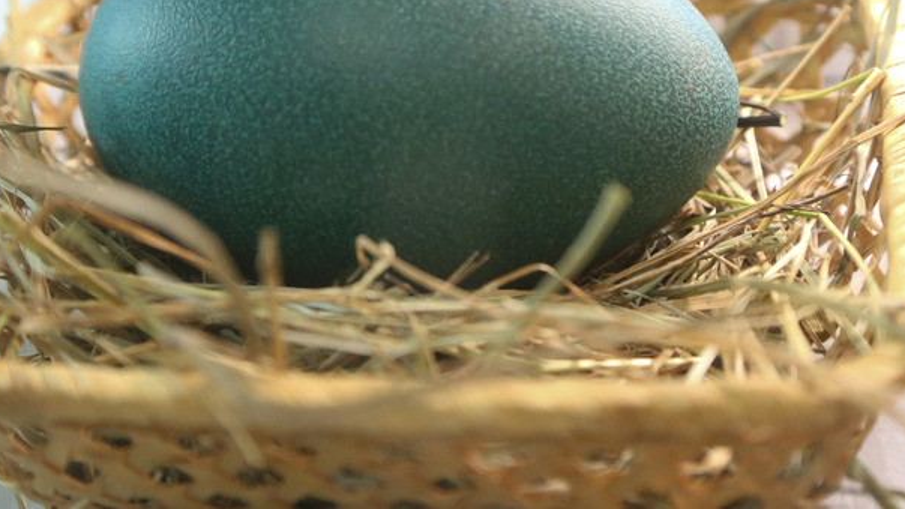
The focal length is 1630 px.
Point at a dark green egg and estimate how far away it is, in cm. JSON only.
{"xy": [404, 75], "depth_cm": 31.4}
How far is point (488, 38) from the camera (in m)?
0.317
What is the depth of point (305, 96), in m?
0.316
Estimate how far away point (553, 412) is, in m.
0.251
